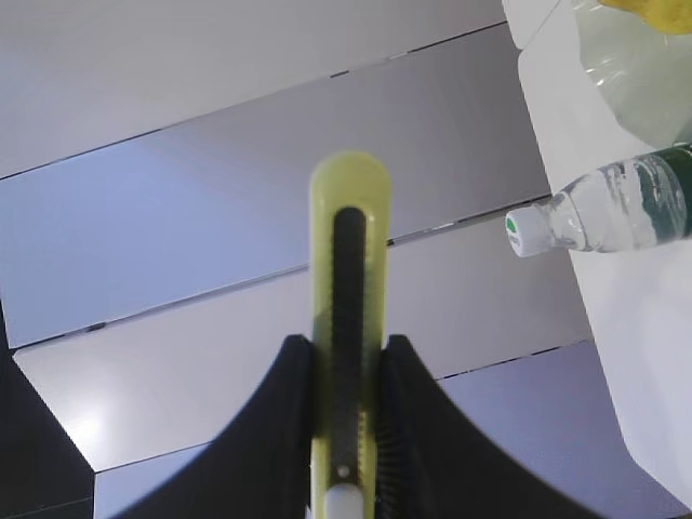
Is the point at (x=54, y=269) nearer the camera than the point at (x=651, y=229), or is it the reverse? Answer in a sentence.
That would be the point at (x=651, y=229).

How far is the point at (x=89, y=181) from me, looking through this camera, in metres? Tell me briefly.
Roughly 1.37 m from the viewpoint.

So which is further, the point at (x=310, y=370) or the point at (x=447, y=255)? Tell me briefly.
The point at (x=447, y=255), by depth.

Not the pixel distance, the real one: how far is the point at (x=116, y=418) from the point at (x=651, y=229), in metres? Tell me briefly.
approx 1.45 m

Tell me if the point at (x=64, y=387) is beyond 2.3 m from the camera. Reply YES or NO.
NO

